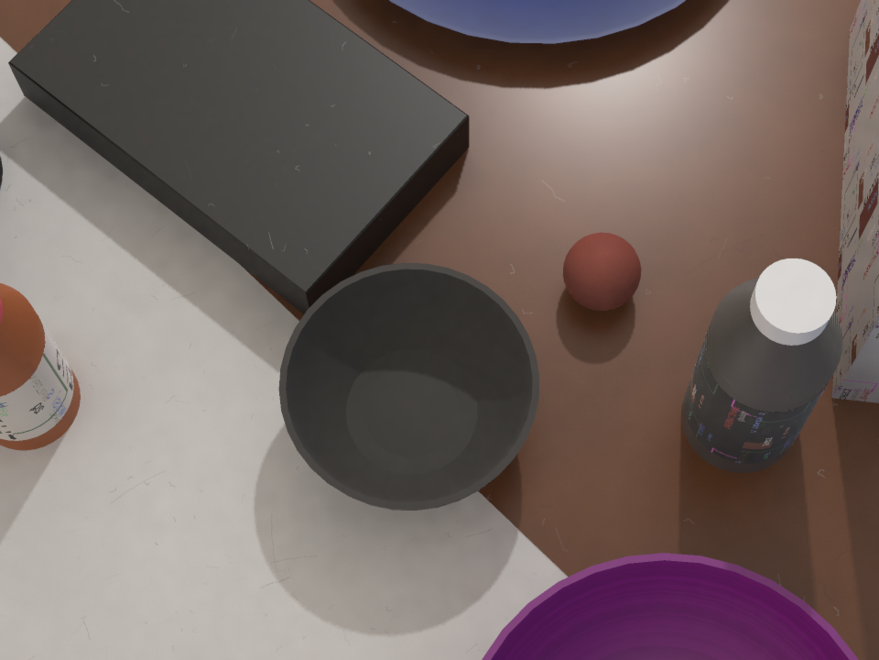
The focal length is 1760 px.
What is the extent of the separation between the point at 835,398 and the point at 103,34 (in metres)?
0.378

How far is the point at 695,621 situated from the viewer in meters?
0.735

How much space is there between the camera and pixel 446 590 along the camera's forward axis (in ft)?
2.512

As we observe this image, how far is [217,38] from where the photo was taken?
2.711 ft

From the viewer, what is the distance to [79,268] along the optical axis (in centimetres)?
82.3

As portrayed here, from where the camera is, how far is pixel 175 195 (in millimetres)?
803

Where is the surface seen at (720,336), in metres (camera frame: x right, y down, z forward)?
(0.110, 0.003, 0.691)

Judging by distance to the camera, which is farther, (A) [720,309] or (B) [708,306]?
(B) [708,306]

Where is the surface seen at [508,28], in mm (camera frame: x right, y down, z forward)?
(33, -144, 843)

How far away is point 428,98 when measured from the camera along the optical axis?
81.3cm

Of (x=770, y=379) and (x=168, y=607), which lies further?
(x=168, y=607)

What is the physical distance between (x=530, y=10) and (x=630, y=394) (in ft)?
0.644

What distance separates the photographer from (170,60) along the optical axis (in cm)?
82.2

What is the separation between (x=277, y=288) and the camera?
2.645 ft

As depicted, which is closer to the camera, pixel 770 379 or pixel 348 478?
pixel 770 379

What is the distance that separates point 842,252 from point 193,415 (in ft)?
1.001

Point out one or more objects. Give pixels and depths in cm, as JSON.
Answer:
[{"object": "bowl", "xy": [409, 386], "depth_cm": 79.5}, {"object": "box", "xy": [250, 126], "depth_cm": 80.9}]

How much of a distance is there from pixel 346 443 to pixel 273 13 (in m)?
0.208
